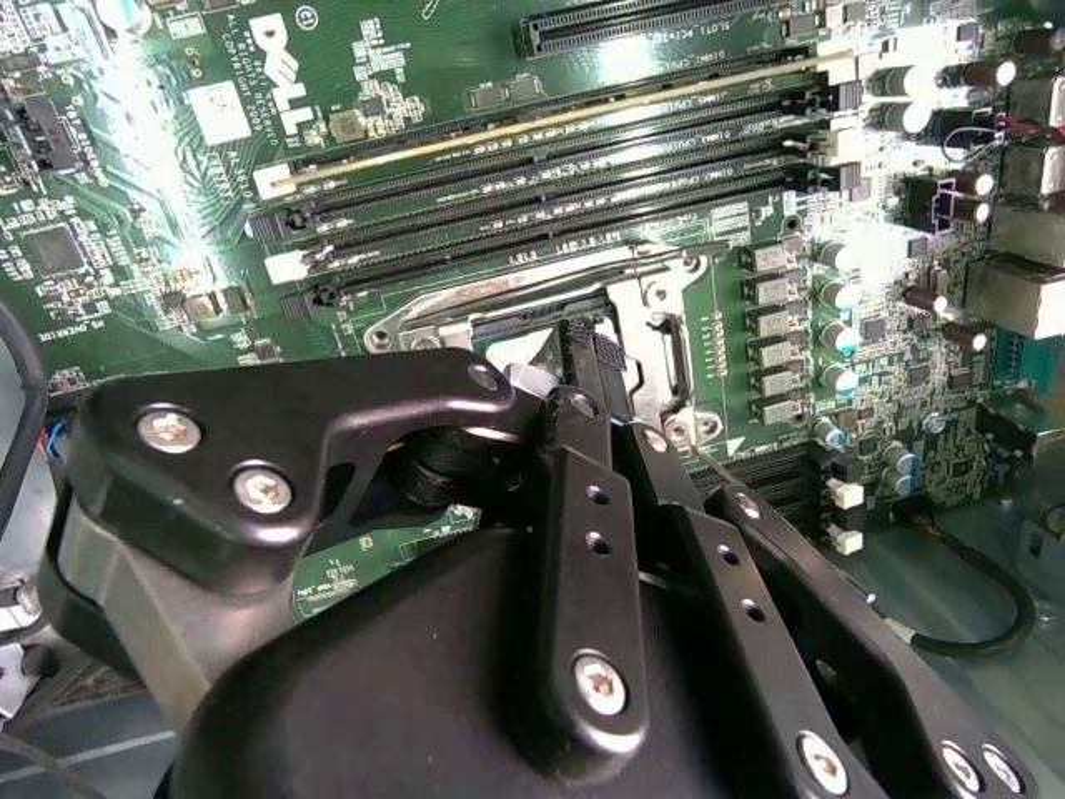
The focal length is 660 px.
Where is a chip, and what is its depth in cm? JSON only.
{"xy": [54, 253], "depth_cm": 17.0}
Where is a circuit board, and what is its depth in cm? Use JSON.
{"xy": [242, 183], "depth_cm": 17.0}
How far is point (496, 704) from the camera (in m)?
0.067
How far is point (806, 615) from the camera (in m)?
0.105
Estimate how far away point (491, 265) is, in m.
0.186
